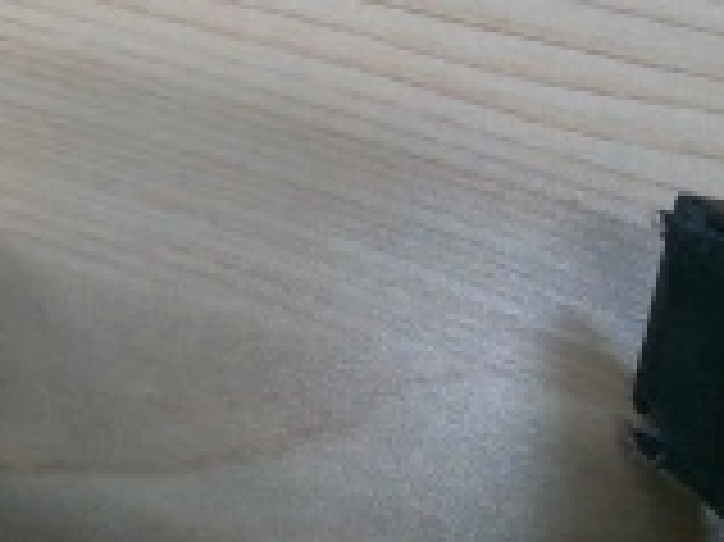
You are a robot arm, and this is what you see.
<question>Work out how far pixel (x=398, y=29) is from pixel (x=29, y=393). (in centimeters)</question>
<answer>6.5 cm.</answer>
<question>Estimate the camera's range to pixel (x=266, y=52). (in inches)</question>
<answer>4.9 in.</answer>
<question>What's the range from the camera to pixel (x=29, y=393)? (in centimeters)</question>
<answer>10.0 cm.</answer>
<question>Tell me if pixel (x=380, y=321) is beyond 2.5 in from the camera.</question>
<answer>Yes.</answer>
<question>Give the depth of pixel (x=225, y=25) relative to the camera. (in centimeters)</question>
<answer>12.4 cm.</answer>
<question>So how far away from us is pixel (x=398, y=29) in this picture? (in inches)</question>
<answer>5.1 in.</answer>
